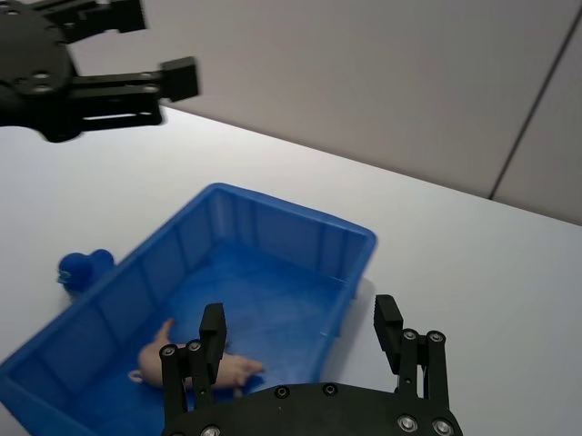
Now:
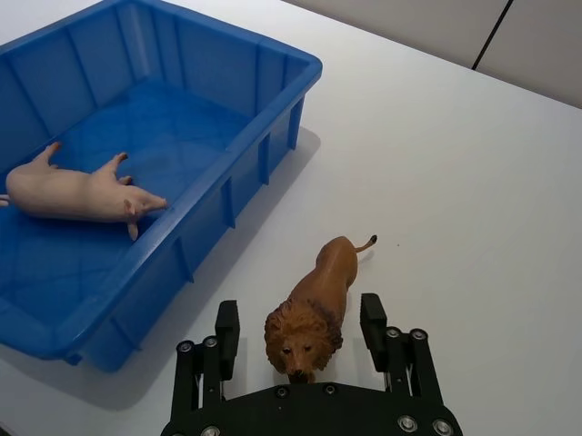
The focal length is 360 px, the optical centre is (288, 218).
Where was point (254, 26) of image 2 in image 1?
[299, 177]
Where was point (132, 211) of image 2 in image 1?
[239, 380]
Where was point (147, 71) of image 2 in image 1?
[223, 233]
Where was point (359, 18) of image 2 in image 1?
[385, 160]
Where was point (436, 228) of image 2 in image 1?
[491, 367]
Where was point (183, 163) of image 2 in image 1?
[266, 321]
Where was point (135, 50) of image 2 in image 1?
[217, 221]
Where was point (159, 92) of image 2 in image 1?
[235, 251]
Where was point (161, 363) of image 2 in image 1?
out of view
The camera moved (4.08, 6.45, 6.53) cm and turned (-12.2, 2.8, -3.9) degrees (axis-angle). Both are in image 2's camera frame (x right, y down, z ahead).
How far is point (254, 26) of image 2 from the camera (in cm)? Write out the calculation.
In image 1: (299, 177)
Lens distortion: small
Corrected for the turn = (299, 177) rotated by (12.2, -2.8, 3.9) degrees = (287, 97)
Disparity in y = 97 - 26 = 71 px
Pixels from centre = 97 - 218 = -121 px
Depth = (focal length · move down - pixels from centre · move ahead) / disparity = (360 · 6.45 - (-121) · 6.53) / 71 = (2322 - (-790.13)) / 71 = 3112.13 / 71 = 43.8 cm
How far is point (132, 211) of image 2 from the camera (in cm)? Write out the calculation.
In image 1: (239, 380)
Lens distortion: small
Corrected for the turn = (239, 380) rotated by (12.2, -2.8, 3.9) degrees = (217, 292)
Disparity in x = 217 - 132 = 85 px
Pixels from centre = 217 - 288 = -71 px
Depth = (focal length · move right - pixels from centre · move ahead) / disparity = (360 · 4.08 - (-71) · 6.53) / 85 = (1468.8 - (-463.63)) / 85 = 1932.43 / 85 = 22.7 cm
